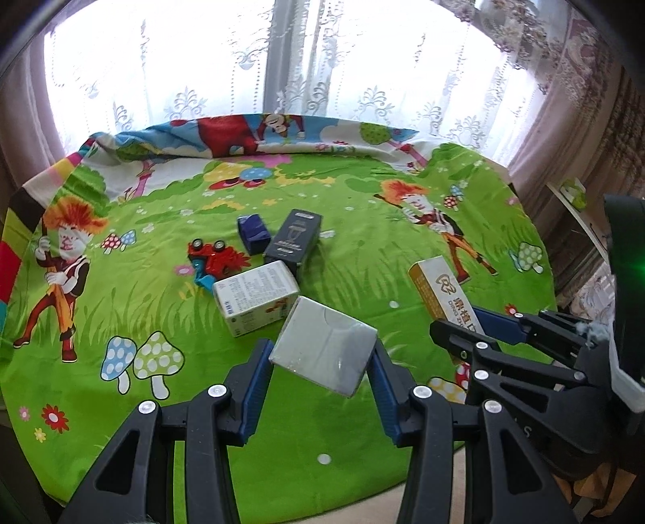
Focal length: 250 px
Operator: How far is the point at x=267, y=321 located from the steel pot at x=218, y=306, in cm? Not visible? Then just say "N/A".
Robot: N/A
